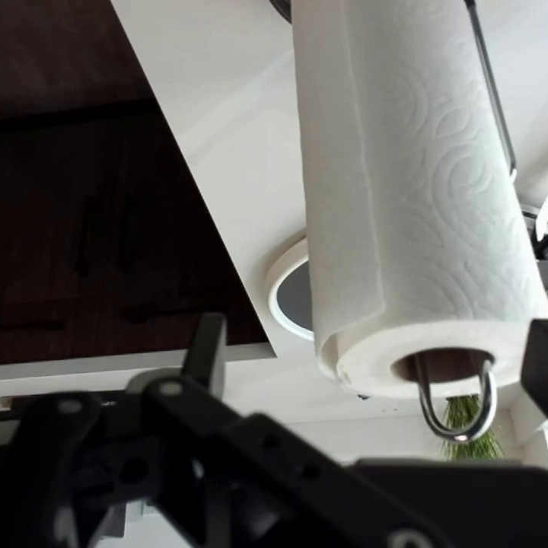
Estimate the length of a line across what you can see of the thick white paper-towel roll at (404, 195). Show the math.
Real size ≈ 9.0 cm
Edges: (306, 203), (514, 188)
Size in pixels = √((514 - 306)² + (203 - 188)²) = 209 px
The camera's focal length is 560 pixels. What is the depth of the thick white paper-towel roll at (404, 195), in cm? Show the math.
Distance from the camera = focal length · real size / size in pixels = 560 · 9.0 / 209 = 24.1 cm
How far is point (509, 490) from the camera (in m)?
0.089
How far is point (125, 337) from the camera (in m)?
1.301
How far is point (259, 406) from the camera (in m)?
1.568
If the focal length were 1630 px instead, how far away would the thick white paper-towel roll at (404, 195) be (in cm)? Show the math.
Distance from the camera = focal length · real size / size in pixels = 1630 · 9.0 / 209 = 70.2 cm
